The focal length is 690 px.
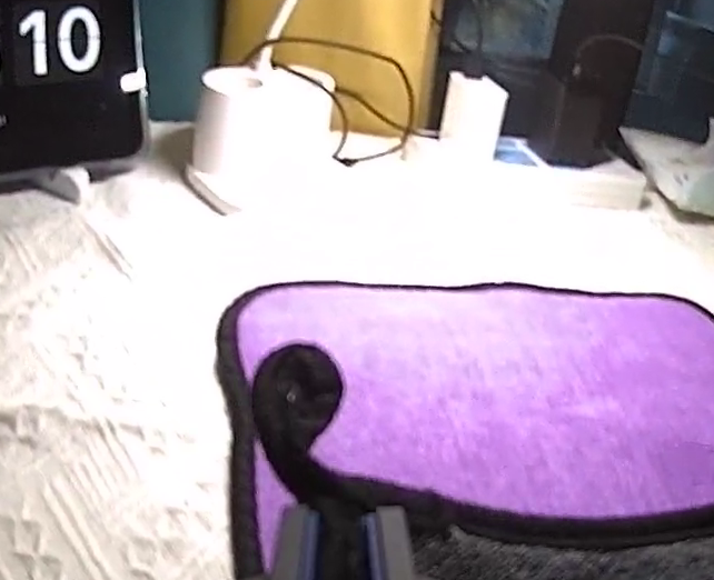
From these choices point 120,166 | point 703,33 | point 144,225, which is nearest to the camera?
point 144,225

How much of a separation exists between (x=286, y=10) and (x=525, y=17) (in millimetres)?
386

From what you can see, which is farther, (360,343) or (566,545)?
(360,343)

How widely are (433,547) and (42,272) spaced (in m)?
0.278

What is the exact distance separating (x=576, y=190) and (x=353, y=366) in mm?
295

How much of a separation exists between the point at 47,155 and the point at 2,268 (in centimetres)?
11.0

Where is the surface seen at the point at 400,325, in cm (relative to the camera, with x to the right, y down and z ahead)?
(2.2, 1.7, 33.7)

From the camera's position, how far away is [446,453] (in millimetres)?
264

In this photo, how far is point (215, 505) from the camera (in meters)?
0.229

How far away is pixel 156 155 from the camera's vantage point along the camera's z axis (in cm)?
47.6

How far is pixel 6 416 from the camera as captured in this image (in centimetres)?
24.3

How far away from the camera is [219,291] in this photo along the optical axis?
1.124 feet

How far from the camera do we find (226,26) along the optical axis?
48.3cm

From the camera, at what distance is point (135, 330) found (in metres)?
0.306

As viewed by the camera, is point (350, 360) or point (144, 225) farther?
point (144, 225)

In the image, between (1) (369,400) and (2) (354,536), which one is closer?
(2) (354,536)

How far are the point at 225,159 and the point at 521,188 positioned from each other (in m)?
0.219

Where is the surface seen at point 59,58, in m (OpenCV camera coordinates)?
(-0.196, -0.159, 0.407)

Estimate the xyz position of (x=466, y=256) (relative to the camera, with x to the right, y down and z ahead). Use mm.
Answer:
(67, -21, 413)

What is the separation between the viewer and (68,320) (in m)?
0.304

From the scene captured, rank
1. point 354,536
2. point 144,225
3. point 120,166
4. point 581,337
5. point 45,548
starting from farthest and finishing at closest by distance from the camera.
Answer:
1. point 120,166
2. point 144,225
3. point 581,337
4. point 45,548
5. point 354,536

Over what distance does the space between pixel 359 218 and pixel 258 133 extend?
0.280 ft

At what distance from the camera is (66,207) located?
397mm
